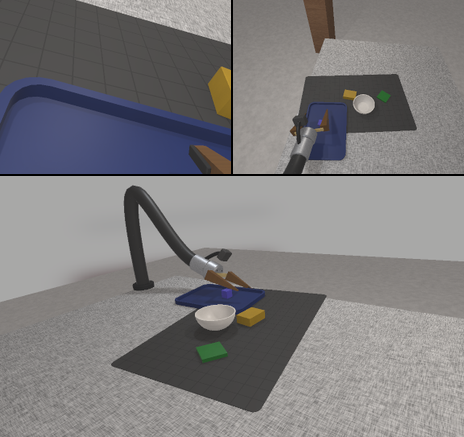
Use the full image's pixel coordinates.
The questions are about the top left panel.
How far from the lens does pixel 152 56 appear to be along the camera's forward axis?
29.7 centimetres

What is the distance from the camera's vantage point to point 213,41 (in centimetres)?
40.4

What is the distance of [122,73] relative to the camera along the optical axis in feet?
0.812

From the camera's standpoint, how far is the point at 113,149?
0.172 meters

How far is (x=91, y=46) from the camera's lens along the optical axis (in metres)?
0.266

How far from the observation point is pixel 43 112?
0.171 meters

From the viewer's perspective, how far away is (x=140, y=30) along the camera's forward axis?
1.126 feet

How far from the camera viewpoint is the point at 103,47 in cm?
27.3
